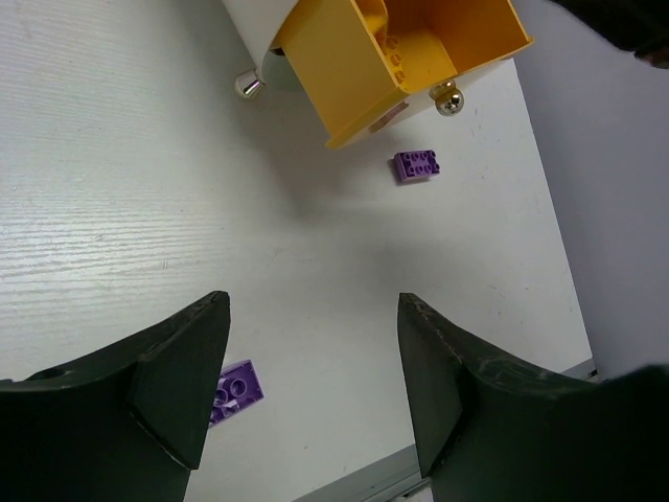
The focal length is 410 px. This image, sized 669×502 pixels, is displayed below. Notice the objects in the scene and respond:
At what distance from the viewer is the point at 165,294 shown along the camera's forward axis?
1.019ft

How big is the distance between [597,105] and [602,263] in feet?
0.886

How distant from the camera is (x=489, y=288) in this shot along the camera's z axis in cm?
54.4

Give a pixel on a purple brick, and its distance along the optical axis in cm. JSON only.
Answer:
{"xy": [236, 388], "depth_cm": 30.7}

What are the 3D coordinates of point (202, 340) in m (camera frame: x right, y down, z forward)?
(-0.036, 0.025, 0.118)

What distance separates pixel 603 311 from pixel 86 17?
2.694 ft

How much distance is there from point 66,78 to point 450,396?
349 millimetres

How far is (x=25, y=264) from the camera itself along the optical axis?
26.5cm

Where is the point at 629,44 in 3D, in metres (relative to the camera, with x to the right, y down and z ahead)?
(0.169, -0.117, 0.226)

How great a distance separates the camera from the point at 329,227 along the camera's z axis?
413mm

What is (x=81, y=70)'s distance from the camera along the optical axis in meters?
0.309

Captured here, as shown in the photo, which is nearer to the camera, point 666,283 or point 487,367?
point 487,367

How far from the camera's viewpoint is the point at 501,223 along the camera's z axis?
0.593 metres

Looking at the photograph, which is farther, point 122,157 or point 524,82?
point 524,82

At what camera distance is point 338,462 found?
36.2 centimetres

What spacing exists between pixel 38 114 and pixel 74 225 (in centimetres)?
8.3

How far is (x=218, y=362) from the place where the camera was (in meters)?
0.135

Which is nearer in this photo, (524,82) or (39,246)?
(39,246)
